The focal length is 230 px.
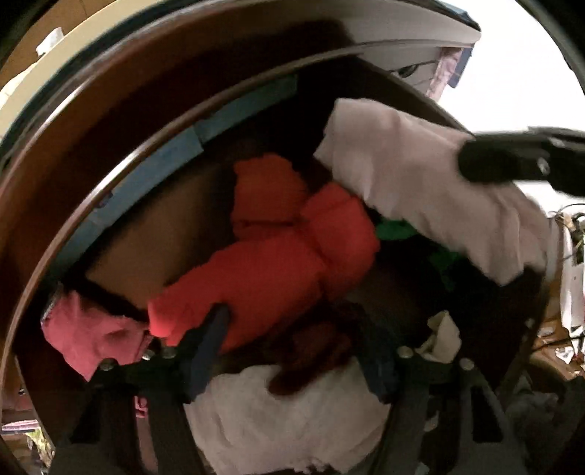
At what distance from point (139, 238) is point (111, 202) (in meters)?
0.040

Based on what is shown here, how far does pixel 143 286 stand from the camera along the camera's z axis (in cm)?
14.3

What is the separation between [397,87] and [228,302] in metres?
0.172

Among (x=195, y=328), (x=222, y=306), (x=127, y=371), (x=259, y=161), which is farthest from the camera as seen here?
(x=259, y=161)

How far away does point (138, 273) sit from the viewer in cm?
14.5

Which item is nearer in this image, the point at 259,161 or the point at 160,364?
the point at 160,364

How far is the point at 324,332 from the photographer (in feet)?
0.335

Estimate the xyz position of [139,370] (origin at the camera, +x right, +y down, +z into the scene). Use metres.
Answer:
(-0.054, 0.046, 0.056)

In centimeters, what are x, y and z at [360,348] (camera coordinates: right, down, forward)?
(2.8, 4.5, 8.1)

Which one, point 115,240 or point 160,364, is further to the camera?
point 115,240

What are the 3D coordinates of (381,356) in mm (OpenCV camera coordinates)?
(31, 41, 67)

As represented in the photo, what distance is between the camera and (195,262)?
5.89 inches

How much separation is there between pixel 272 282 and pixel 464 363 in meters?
0.093

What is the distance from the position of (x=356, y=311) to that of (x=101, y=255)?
207 mm

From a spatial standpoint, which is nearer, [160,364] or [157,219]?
[160,364]

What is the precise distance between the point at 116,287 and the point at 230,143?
6.21 inches

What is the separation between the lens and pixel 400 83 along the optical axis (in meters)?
0.117

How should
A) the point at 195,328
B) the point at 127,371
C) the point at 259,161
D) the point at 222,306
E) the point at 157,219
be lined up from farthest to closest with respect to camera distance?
the point at 157,219
the point at 259,161
the point at 222,306
the point at 195,328
the point at 127,371

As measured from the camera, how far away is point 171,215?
0.160m

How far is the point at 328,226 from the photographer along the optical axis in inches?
4.29

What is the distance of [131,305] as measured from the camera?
0.454 feet

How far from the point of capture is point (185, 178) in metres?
0.171
